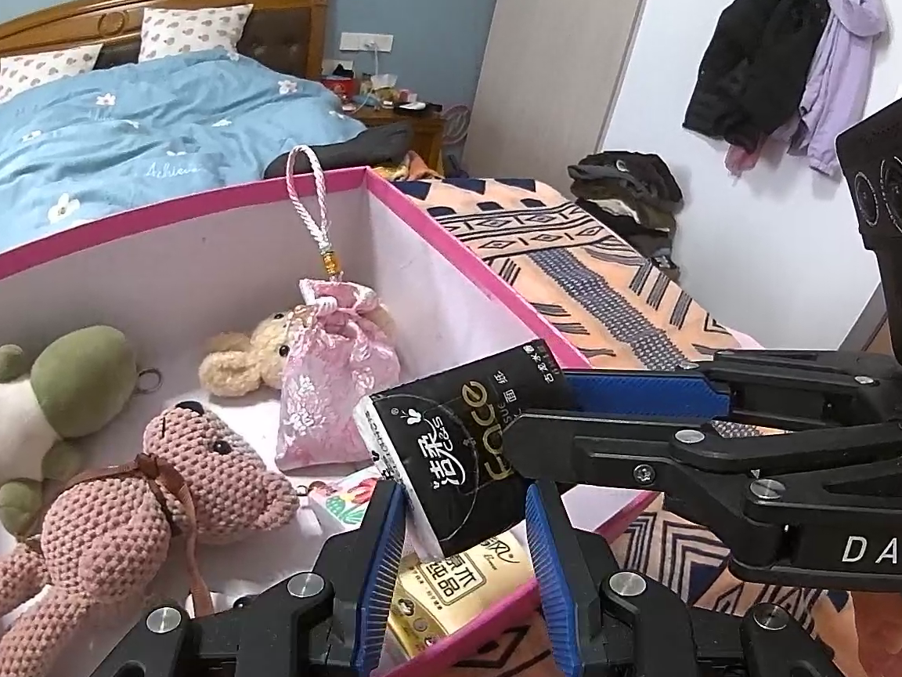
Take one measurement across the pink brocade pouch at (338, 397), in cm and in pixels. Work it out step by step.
Real size ≈ 9.0 cm
Edges: (333, 463), (349, 282)
Size in the image = √((349 − 333)² + (463 − 282)²) = 182 px
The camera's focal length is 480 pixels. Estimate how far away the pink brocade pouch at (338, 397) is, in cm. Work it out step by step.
Depth = focal length × real size ÷ size in the image = 480 × 9.0 ÷ 182 = 23.7 cm
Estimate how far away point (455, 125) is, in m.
2.309
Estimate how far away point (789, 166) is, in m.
1.116
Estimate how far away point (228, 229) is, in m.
0.236
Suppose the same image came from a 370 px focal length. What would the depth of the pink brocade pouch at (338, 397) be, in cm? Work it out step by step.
Depth = focal length × real size ÷ size in the image = 370 × 9.0 ÷ 182 = 18.3 cm
